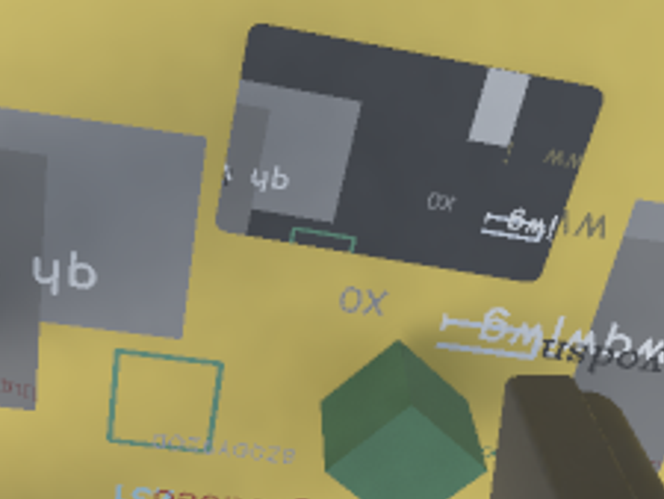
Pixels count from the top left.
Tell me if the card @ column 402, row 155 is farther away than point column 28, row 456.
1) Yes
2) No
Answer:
2)
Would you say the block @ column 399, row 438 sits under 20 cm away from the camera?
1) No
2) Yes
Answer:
1)
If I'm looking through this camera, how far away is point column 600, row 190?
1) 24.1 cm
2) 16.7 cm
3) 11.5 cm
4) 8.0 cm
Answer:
1)
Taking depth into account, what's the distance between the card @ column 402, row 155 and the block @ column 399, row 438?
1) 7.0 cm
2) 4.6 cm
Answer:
1)
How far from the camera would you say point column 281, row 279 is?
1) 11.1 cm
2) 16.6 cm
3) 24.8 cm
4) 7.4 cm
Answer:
3)
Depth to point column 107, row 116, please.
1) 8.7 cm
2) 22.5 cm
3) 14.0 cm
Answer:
2)
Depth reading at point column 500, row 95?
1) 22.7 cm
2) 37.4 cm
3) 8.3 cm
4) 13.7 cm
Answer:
1)
